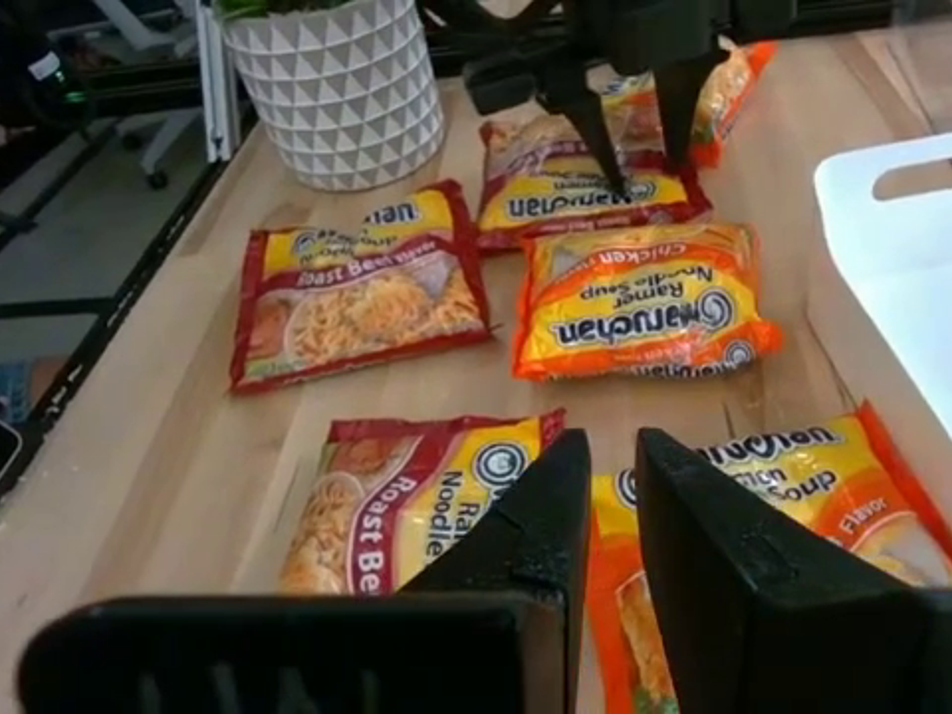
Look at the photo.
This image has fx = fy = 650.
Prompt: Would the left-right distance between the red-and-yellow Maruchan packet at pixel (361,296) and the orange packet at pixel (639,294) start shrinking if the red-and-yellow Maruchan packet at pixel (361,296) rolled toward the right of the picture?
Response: Yes.

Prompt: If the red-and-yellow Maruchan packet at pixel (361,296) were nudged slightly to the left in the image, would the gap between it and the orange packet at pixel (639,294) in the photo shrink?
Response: No.

